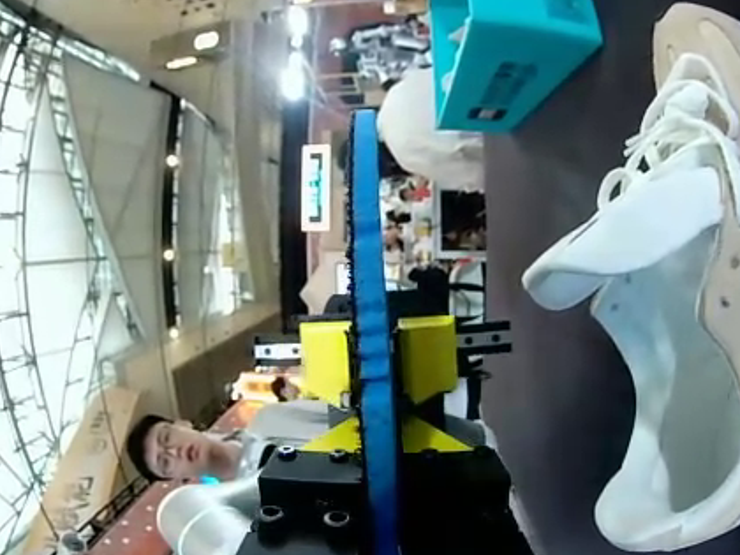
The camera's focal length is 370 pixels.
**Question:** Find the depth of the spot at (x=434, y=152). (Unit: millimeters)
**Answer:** Close to 1114 mm.

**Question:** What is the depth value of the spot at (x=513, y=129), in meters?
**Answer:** 0.579 m or so.

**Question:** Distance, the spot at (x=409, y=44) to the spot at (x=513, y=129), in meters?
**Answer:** Around 4.091 m, point to point.

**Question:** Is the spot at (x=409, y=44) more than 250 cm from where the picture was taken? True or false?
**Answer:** True

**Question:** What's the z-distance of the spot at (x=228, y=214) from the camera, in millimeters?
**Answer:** Somewhere near 6780 mm.

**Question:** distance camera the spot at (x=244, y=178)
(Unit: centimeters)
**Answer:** About 670.7 cm.

